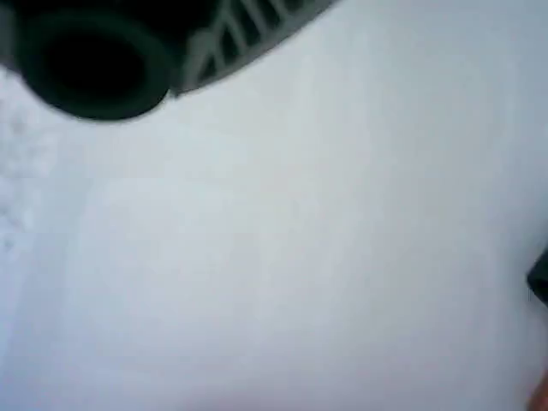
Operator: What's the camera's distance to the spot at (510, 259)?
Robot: 10.2in or so.
